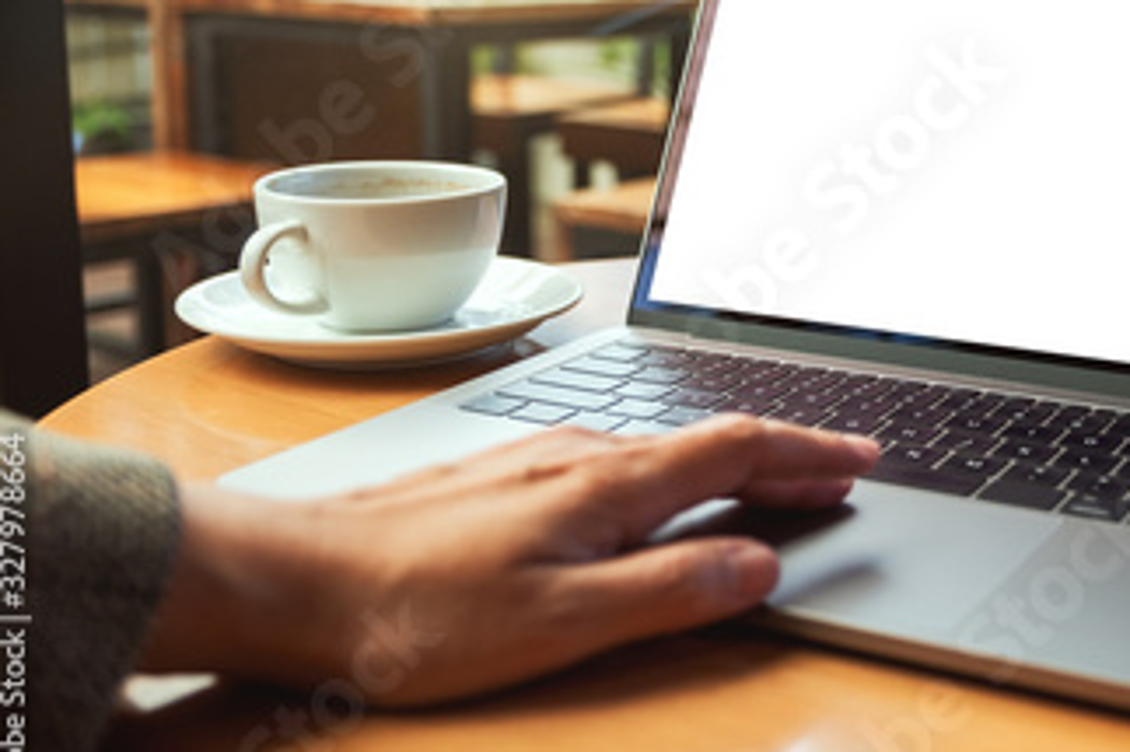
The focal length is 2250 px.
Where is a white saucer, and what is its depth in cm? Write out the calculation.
Pixel: (446, 341)
Edge pixels: (180, 316), (578, 299)
Size in the image = √((578 - 180)² + (316 - 299)²) = 398 px
Real size ≈ 14.7 cm
Depth = focal length × real size / size in the image = 2250 × 14.7 / 398 = 83.1 cm
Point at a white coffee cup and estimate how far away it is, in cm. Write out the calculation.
Pixel: (372, 243)
Edge pixels: (239, 260), (502, 222)
Size in the image = √((502 - 239)² + (260 - 222)²) = 266 px
Real size ≈ 9.4 cm
Depth = focal length × real size / size in the image = 2250 × 9.4 / 266 = 79.5 cm
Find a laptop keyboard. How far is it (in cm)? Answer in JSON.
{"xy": [991, 442], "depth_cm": 69.3}
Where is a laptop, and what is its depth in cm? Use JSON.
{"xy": [1068, 257], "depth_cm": 77.3}
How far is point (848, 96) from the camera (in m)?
0.82
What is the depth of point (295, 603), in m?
0.56
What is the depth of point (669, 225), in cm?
83.4
